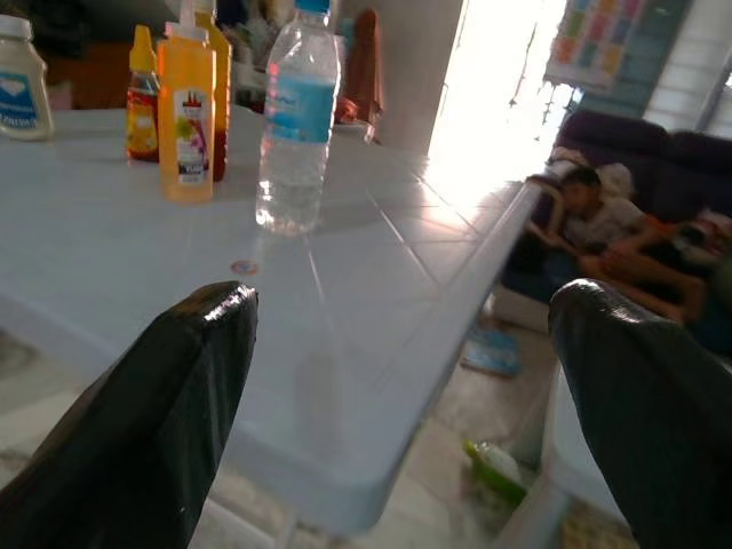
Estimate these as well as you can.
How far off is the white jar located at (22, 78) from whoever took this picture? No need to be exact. 56 cm.
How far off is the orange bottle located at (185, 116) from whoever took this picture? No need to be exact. 45 cm.
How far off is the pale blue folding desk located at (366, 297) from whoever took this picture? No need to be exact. 38 cm.
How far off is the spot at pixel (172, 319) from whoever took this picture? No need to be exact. 8 cm.
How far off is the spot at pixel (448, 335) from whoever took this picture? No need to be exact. 35 cm.
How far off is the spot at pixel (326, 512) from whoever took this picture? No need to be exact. 23 cm.
